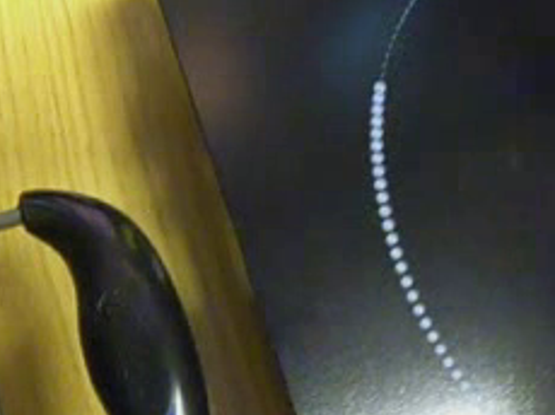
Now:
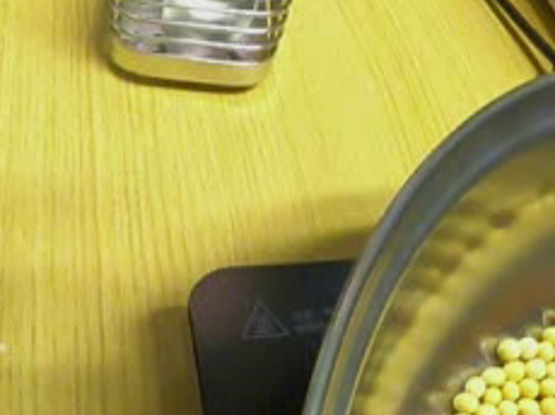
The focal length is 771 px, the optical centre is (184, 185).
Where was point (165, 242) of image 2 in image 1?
out of view
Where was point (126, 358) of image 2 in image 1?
[96, 43]
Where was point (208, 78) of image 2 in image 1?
out of view
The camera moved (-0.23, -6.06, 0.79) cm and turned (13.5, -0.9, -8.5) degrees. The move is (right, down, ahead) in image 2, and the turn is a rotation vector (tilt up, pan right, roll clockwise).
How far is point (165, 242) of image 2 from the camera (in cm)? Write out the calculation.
Same point in image 1: out of view, so can't triangulate
Estimated depth ≈ 28.0 cm
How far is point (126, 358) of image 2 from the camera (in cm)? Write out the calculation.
Same point in image 1: (96, 43)
Lens distortion: too large to triangulate
Estimated depth ≈ 24.7 cm
